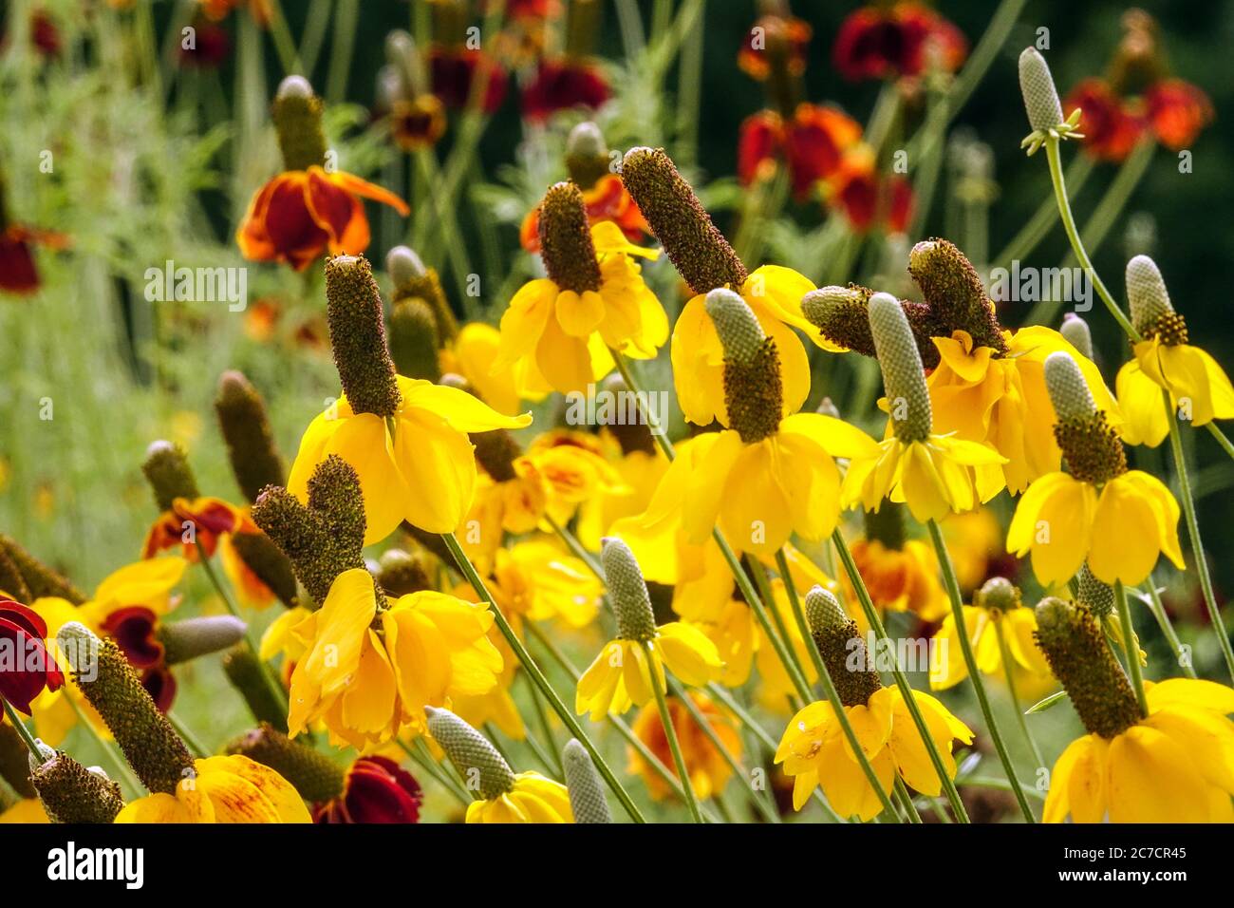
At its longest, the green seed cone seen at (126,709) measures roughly 30mm.
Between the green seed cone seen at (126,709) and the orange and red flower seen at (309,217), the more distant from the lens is the orange and red flower.
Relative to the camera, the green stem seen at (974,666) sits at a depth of 349mm.
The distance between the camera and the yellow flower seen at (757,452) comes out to 348mm.
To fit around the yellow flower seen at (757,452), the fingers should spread 39mm.
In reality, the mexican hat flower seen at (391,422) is 39mm wide.
